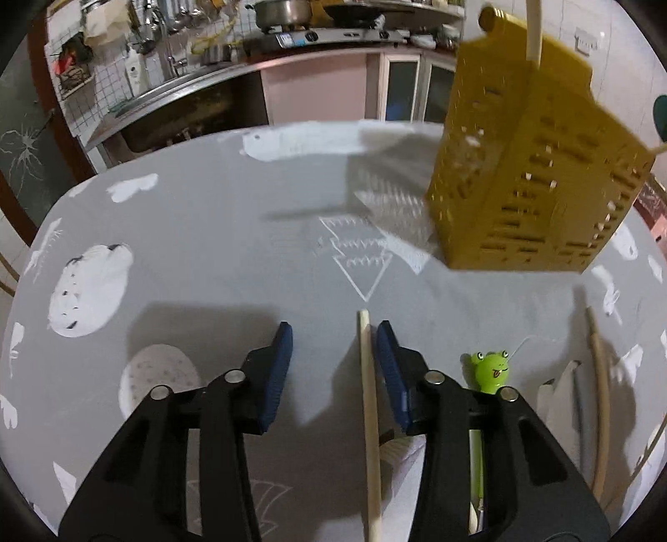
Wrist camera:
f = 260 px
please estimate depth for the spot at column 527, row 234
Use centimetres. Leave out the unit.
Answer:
12.2
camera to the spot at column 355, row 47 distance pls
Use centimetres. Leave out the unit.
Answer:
77.6
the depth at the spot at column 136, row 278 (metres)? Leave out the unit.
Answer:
0.148
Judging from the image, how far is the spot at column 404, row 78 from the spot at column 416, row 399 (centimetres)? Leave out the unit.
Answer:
145.0
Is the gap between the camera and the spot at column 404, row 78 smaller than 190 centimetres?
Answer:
yes
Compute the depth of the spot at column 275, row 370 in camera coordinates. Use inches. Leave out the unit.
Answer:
3.4
